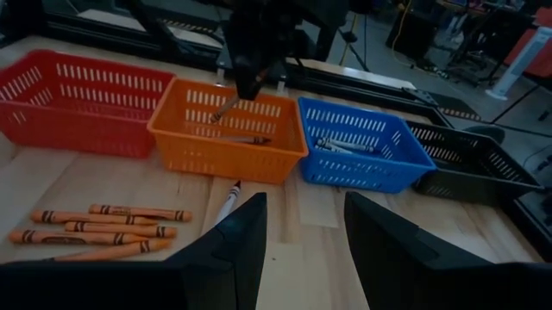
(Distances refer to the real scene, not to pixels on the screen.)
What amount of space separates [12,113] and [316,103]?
311 millimetres

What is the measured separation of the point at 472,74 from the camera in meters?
3.837

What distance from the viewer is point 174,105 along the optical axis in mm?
322

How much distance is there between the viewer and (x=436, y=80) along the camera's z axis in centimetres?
363.8

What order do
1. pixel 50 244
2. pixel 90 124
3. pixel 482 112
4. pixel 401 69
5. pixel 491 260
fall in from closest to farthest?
pixel 50 244 → pixel 90 124 → pixel 491 260 → pixel 482 112 → pixel 401 69

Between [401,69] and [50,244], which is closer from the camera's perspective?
[50,244]

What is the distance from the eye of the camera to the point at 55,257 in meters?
0.202

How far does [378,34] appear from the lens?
4.703 meters

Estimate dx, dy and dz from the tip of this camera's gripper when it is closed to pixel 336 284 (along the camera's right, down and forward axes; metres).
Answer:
(0.039, 0.092, 0.129)

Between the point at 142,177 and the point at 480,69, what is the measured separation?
487.2 centimetres

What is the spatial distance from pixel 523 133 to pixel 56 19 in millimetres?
3881

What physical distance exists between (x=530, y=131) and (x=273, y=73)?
3.741 meters

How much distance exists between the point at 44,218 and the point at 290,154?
0.689 feet

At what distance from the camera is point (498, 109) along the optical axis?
3311 millimetres

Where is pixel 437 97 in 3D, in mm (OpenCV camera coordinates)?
(1800, -660, 3147)

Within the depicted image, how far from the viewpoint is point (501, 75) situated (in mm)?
3855

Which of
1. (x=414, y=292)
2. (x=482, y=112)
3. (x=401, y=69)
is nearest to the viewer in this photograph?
(x=414, y=292)

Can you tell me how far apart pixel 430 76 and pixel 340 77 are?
378.8cm

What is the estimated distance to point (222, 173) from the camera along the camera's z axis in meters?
0.293

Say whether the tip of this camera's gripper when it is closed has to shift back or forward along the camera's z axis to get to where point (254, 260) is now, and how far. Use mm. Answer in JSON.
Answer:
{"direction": "back", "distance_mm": 30}

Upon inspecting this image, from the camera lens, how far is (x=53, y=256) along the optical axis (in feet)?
0.663

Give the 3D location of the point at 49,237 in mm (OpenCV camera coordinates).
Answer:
(-172, 61, 207)

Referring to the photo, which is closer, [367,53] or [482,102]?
[482,102]

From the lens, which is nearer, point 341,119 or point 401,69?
point 341,119

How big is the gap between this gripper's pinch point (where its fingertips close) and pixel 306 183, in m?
0.219

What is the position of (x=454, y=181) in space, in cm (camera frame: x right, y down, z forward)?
(21.0, 3.0, 33.1)

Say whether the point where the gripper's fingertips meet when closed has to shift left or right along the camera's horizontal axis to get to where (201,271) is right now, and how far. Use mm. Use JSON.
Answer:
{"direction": "left", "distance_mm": 22}
